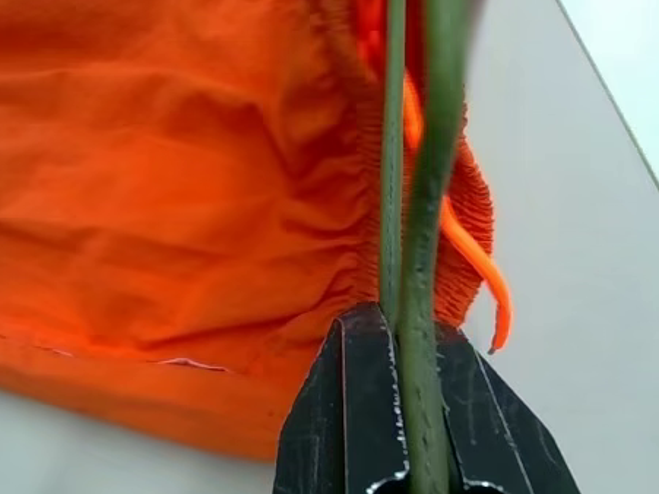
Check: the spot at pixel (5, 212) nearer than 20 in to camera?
yes
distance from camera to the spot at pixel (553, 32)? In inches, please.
13.7 in
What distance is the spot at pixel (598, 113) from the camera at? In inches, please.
13.2 in
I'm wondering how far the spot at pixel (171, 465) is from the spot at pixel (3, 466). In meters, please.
0.056 m
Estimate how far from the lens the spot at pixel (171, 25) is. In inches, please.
9.8 in
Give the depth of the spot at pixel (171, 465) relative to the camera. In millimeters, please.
209 mm
